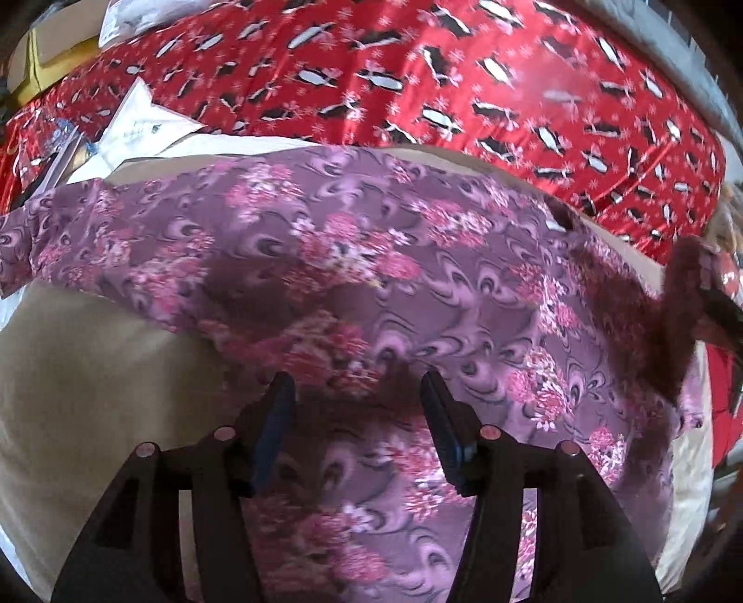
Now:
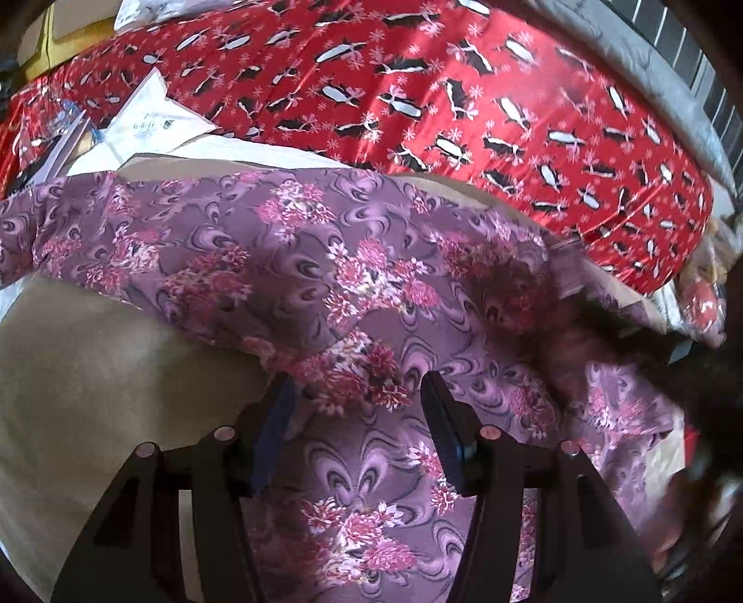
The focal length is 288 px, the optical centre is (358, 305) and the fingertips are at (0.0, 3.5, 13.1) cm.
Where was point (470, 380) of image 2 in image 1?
[458, 362]
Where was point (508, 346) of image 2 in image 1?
[506, 322]
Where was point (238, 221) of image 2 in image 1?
[206, 208]
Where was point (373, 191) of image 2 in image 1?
[348, 165]
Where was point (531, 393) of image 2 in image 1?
[535, 375]
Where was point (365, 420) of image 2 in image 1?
[326, 409]
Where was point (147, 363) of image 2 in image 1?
[120, 354]
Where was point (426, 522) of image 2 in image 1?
[400, 529]
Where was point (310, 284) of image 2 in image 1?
[271, 262]
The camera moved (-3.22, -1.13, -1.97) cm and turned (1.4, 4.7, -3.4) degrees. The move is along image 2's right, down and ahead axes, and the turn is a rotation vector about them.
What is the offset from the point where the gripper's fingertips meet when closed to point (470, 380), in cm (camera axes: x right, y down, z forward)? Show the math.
Match in image 1: (458, 362)
Lens distortion: too large to triangulate
Depth by eye ≈ 17.2 cm
Right of the camera ≈ 7.2 cm
Down from the camera ≈ 4.9 cm
From the fingertips = (right, down, depth) − fingertips = (7.2, 4.9, 17.2) − (0.0, 3.5, 13.1) = (7.2, 1.4, 4.1) cm
Between the fingers? no
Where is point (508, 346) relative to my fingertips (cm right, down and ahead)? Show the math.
Match in image 1: (506, 322)
Lens distortion: too large to triangulate
Depth by eye ≈ 19.3 cm
Right of the camera ≈ 11.2 cm
Down from the camera ≈ 3.1 cm
From the fingertips = (right, down, depth) − fingertips = (11.2, 3.1, 19.3) − (0.0, 3.5, 13.1) = (11.2, -0.4, 6.2) cm
Between the fingers? no
